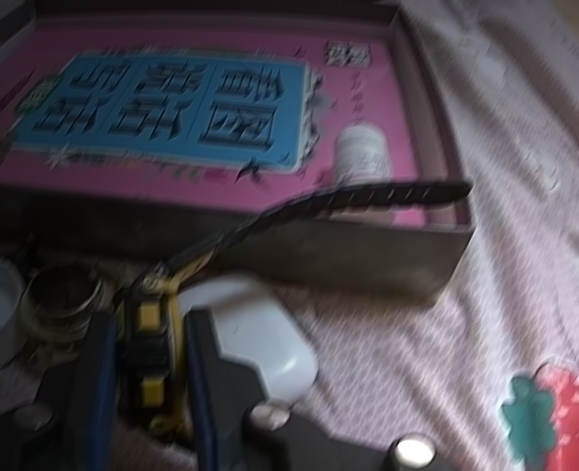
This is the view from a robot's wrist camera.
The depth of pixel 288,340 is 16.7 centimetres.
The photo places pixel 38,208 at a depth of 17.5 centimetres.
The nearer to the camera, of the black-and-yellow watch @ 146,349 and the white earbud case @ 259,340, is the black-and-yellow watch.
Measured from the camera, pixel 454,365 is 17.6 centimetres away.
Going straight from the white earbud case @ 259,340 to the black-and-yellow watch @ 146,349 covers 6.5 centimetres.
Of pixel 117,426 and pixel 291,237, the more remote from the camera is pixel 291,237.
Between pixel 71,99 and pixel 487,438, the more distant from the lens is pixel 71,99.
